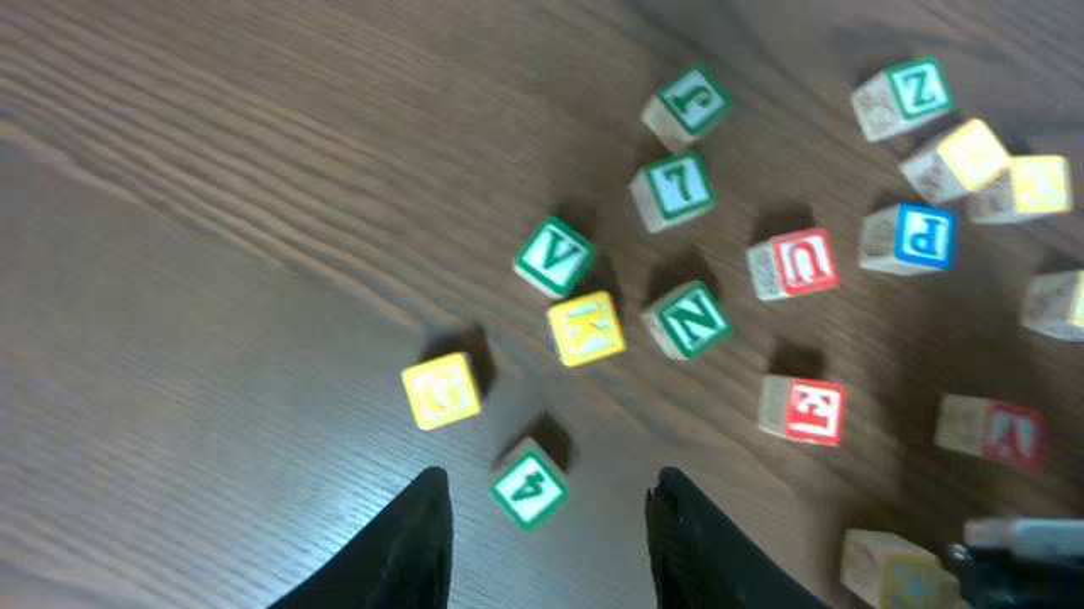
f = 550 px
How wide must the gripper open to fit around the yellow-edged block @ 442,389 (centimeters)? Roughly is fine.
3 centimeters
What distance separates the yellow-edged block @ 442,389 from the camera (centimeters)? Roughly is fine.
26 centimeters
